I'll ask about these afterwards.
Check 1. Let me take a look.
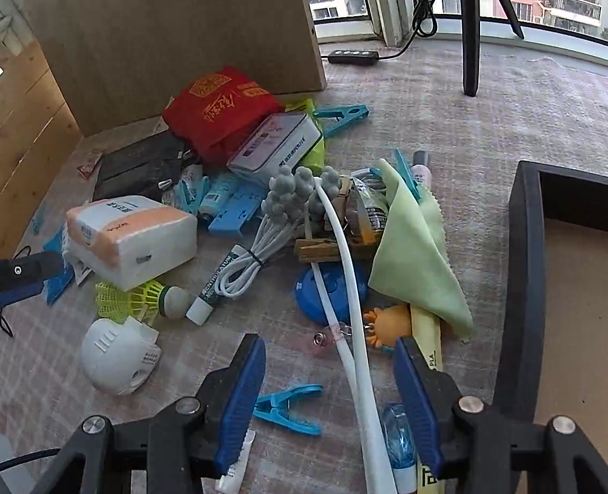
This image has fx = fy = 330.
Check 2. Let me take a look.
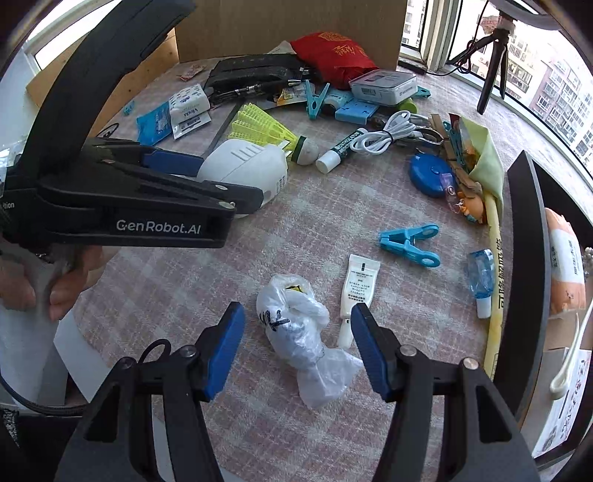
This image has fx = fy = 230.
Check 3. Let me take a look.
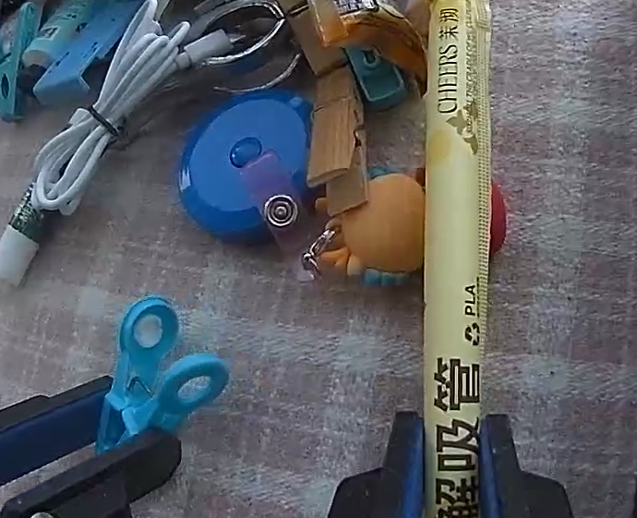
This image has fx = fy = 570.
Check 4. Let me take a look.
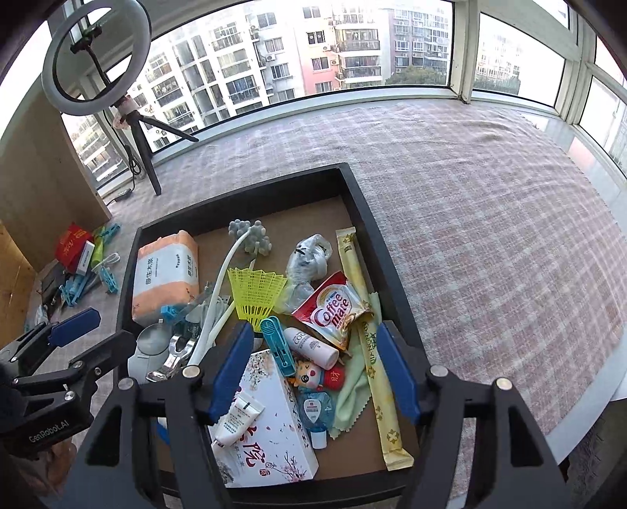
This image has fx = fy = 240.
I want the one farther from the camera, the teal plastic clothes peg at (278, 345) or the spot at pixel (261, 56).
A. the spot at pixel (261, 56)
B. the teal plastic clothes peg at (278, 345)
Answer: A
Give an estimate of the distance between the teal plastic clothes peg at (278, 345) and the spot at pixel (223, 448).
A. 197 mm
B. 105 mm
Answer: B
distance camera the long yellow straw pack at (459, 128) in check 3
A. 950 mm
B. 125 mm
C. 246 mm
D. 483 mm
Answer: B
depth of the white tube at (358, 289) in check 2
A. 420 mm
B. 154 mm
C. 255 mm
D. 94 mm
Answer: B
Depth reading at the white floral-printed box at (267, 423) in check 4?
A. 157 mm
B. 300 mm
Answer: A
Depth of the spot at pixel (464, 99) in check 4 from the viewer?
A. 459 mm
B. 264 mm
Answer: A
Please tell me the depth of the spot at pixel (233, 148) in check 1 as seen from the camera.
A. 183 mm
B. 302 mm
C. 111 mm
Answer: B
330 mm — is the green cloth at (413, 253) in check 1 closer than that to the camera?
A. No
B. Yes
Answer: B
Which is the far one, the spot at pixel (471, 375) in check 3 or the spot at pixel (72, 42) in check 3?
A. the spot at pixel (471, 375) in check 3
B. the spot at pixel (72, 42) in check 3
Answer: B
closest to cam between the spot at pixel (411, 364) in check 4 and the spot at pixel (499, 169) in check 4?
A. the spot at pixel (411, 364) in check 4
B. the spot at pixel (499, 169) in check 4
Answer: A
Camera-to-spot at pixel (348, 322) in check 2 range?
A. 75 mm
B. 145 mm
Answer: B
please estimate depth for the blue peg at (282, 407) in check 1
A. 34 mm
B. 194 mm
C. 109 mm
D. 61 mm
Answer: B
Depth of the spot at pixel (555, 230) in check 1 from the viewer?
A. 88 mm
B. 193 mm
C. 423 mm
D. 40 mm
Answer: B
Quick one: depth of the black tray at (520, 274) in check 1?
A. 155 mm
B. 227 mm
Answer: A
